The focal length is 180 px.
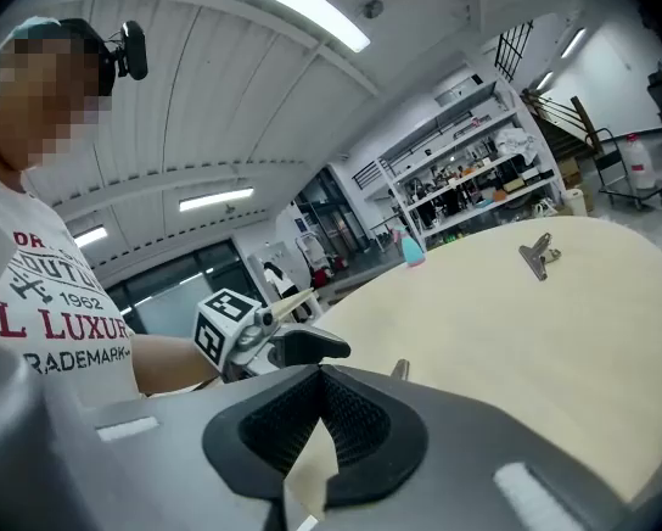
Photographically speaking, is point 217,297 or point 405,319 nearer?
point 217,297

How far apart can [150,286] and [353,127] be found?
14.735ft

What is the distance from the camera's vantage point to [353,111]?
228.1 cm

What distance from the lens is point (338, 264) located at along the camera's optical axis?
479.3 cm

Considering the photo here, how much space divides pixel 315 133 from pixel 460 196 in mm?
2277

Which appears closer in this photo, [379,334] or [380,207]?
[379,334]

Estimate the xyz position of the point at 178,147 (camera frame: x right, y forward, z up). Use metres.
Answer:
(-1.530, 1.330, 1.207)

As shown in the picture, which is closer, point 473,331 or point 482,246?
point 473,331

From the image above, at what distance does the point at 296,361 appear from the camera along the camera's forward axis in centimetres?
23.6

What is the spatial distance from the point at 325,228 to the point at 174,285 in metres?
3.75

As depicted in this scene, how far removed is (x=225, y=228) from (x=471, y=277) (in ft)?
13.08

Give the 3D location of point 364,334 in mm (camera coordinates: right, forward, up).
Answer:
(88, 459, -179)

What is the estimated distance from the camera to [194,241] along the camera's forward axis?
3000mm

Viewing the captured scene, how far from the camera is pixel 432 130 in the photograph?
1862mm

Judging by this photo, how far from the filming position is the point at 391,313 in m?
0.49

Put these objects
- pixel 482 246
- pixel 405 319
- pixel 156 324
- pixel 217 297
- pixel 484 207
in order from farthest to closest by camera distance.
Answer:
pixel 156 324 → pixel 484 207 → pixel 482 246 → pixel 405 319 → pixel 217 297

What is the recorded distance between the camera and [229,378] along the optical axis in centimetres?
19.0

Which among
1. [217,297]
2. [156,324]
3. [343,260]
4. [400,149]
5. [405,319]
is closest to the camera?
[217,297]

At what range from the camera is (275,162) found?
261.7 cm

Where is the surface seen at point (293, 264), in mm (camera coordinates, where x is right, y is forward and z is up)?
(-802, 3912, 14)

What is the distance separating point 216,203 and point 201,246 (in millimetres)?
1113

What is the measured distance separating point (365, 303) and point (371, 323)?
16.5 centimetres

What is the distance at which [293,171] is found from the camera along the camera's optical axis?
290.2 cm
